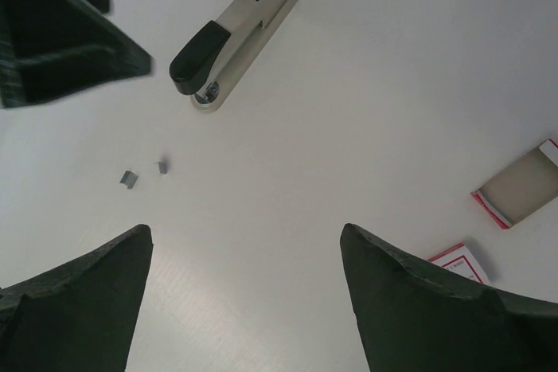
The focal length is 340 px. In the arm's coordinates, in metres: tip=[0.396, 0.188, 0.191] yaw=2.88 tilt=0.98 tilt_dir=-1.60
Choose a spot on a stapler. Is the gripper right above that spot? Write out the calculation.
Stapler: pixel (212, 61)
Spot straight below the gripper: (310, 219)
Offset right in the picture ≈ -0.076 m
Offset up in the picture ≈ 0.140 m
Picture right, in the arm's axes = (cos(yaw), sin(yaw)) = (cos(2.88), sin(2.88)) = (-0.966, 0.259)
Picture up, in the arm's axes = (-sin(yaw), cos(yaw)) = (-0.259, -0.966)
Move = offset right × picture right + offset up × picture up = -0.076 × (-0.966, 0.259) + 0.140 × (-0.259, -0.966) = (0.037, -0.155) m
New position = tip + move = (0.396, 0.188) + (0.037, -0.155) = (0.433, 0.033) m
Length of the move = √(0.037² + (-0.155)²) = 0.159 m
Lined up (within 0.02 m)? 0.159 ≥ 0.02, so no
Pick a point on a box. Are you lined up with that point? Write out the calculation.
Box: pixel (540, 175)
Spot straight below the gripper: (310, 219)
Offset right in the picture ≈ 0.181 m
Offset up in the picture ≈ 0.034 m
Picture right, in the arm's axes = (cos(yaw), sin(yaw)) = (cos(2.88), sin(2.88)) = (-0.966, 0.259)
Picture up, in the arm's axes = (-sin(yaw), cos(yaw)) = (-0.259, -0.966)
Move = offset right × picture right + offset up × picture up = 0.181 × (-0.966, 0.259) + 0.034 × (-0.259, -0.966) = (-0.184, 0.014) m
New position = tip + move = (0.396, 0.188) + (-0.184, 0.014) = (0.212, 0.202) m
Length of the move = √((-0.184)² + 0.014²) = 0.185 m
Lined up (within 0.02 m)? 0.185 ≥ 0.02, so no
